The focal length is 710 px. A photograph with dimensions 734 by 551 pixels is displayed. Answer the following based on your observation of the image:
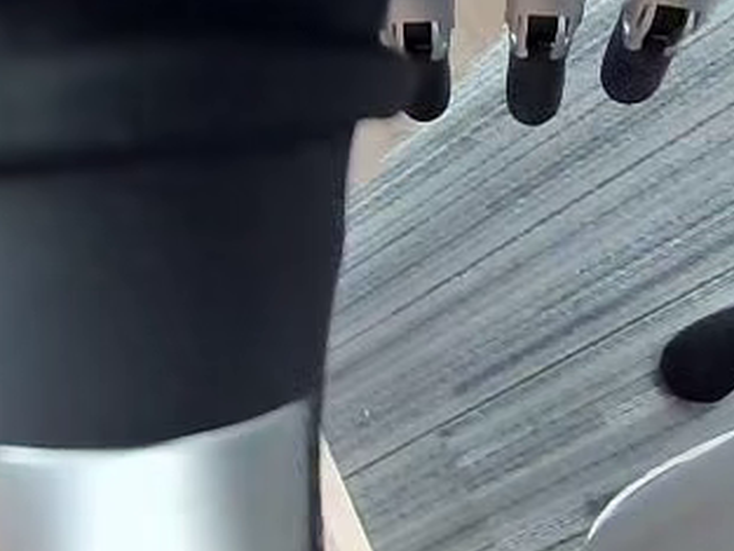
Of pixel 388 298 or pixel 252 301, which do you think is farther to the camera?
pixel 388 298

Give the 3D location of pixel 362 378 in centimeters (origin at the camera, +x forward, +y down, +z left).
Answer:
(68.7, 10.1, 0.4)

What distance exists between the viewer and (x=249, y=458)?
65 millimetres

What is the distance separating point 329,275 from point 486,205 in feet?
1.926

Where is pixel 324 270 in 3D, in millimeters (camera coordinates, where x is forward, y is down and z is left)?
(68, 0, 4)

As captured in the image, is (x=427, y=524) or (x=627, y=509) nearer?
(x=627, y=509)

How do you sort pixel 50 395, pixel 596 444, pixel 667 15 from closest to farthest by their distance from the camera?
pixel 50 395, pixel 667 15, pixel 596 444

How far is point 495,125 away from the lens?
643 mm

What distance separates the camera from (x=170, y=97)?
0.051 m

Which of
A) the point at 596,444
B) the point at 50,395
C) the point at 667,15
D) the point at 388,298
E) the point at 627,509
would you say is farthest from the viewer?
the point at 388,298

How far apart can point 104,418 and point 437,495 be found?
0.620 metres

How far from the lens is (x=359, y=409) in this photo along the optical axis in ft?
2.249

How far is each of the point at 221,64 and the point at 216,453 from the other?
32mm

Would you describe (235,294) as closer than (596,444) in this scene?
Yes

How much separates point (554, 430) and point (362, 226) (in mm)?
268

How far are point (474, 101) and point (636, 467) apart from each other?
0.355 metres

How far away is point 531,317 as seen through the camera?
24.10 inches

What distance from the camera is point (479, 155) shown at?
0.648 m

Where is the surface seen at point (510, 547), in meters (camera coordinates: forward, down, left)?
(0.605, 0.238, -0.125)

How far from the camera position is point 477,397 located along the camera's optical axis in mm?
631

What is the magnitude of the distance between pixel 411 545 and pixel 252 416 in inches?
24.90

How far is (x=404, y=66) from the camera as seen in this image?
6.6 centimetres

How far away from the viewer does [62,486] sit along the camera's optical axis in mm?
58
